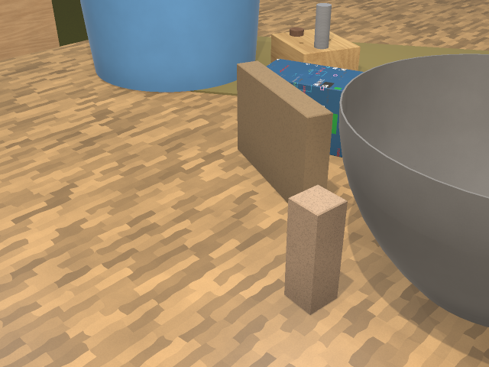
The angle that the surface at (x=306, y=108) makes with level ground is 0 degrees.
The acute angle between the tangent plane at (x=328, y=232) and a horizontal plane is 90 degrees.
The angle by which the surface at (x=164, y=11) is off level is 87 degrees.
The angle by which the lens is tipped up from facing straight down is 59 degrees.
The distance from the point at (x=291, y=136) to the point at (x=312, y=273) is 0.143 meters.
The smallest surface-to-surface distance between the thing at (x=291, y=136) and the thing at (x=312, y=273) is 0.080 meters.
